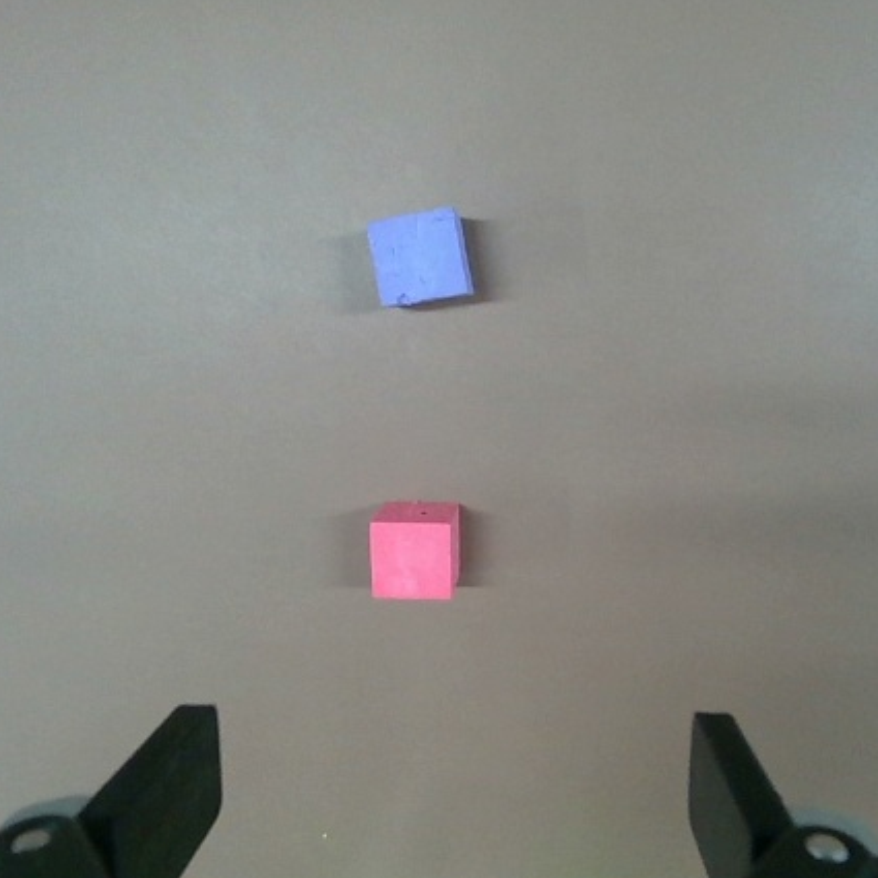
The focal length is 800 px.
If the gripper slid straight sideways into the pinkish-red cube located at 414,534, which side of the pinkish-red cube located at 414,534, as the camera sees it, would not take the hit, left or right?
Answer:
left
Suppose a haze effect is added that grows stronger toward the top of the picture; which of the pinkish-red cube located at 414,534 or the purple block located at 420,255 looks hazier?
Answer:
the purple block
